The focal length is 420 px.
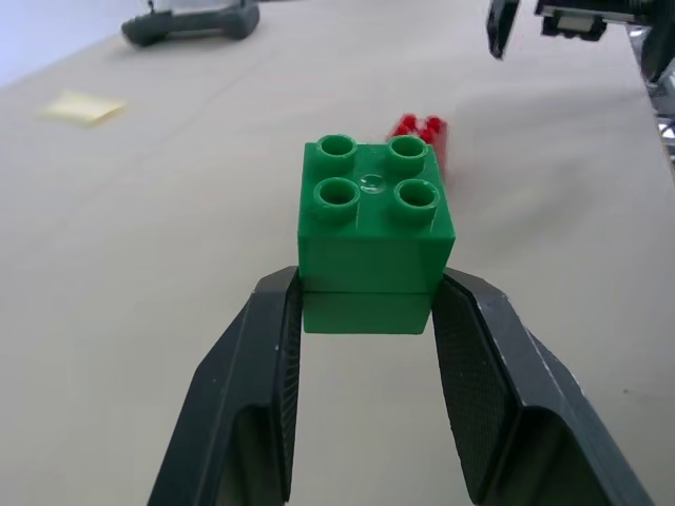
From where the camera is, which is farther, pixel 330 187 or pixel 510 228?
pixel 510 228

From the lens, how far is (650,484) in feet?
0.424

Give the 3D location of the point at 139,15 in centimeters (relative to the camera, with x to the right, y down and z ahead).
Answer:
(-32.4, -39.3, 67.4)

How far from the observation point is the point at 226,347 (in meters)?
0.069

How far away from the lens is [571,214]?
0.799 ft

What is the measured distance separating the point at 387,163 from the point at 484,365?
5.3 centimetres

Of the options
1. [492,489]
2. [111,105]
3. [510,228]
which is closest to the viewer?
[492,489]

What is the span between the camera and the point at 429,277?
3.65 inches

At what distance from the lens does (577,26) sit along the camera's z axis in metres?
0.287

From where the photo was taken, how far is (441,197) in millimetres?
92

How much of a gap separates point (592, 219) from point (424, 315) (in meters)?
0.186

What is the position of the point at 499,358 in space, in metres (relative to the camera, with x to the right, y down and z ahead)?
(0.025, 0.016, 0.064)

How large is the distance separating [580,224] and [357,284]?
0.196 metres

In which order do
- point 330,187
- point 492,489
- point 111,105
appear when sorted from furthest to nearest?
point 111,105 → point 330,187 → point 492,489

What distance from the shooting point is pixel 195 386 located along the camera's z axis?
0.065 meters

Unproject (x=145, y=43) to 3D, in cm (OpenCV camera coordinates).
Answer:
(-32.9, -36.1, 70.3)

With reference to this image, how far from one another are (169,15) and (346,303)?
737 millimetres

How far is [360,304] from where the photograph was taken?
0.332 ft

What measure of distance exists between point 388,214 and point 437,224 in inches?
0.41

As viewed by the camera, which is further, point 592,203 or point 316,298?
point 592,203

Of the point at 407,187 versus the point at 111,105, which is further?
the point at 111,105

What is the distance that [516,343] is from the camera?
0.066 meters

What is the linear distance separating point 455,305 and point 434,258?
1.1cm
